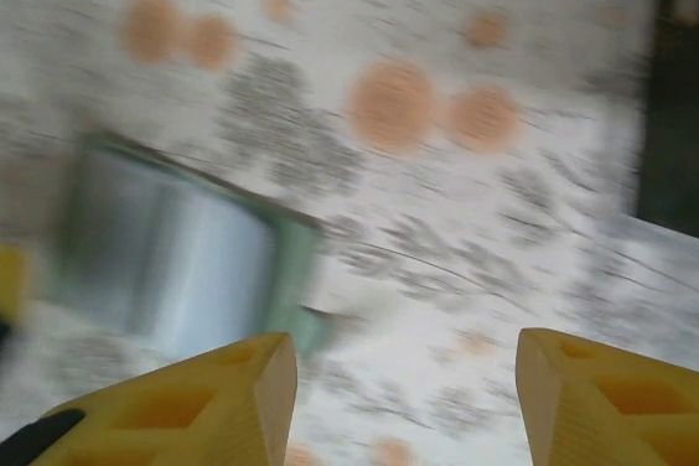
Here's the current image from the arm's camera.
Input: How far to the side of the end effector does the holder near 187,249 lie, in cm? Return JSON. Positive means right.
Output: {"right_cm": -11.0}
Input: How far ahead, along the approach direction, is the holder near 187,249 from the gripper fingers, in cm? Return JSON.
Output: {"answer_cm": 13.9}
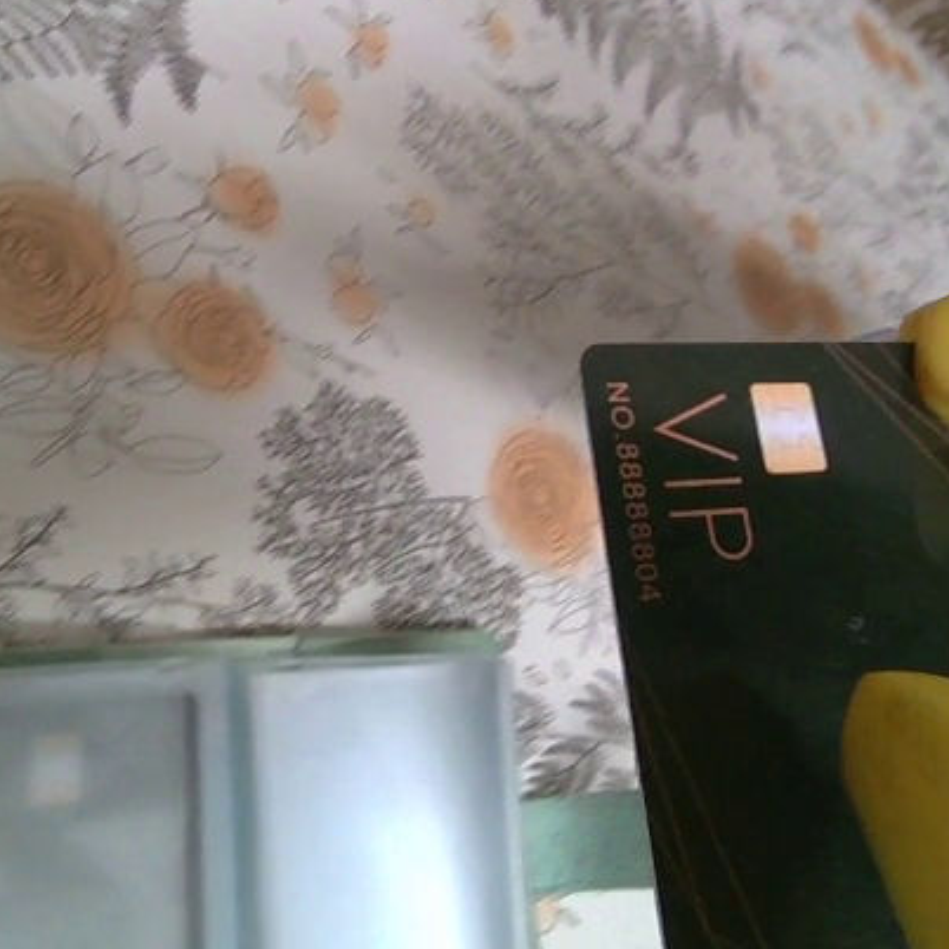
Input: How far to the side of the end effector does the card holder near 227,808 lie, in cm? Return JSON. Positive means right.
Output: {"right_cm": -3.1}
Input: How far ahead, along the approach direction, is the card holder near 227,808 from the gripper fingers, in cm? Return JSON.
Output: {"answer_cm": 5.2}
